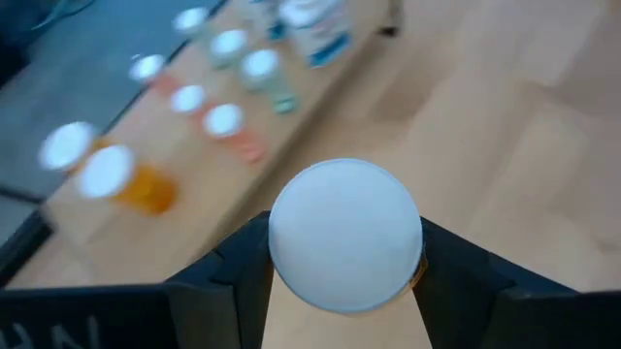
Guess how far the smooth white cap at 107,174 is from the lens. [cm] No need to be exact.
25 cm
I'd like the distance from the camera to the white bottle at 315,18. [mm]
275 mm
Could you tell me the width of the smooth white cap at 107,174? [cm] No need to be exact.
5 cm
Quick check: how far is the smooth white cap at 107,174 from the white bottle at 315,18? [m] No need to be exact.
0.22 m
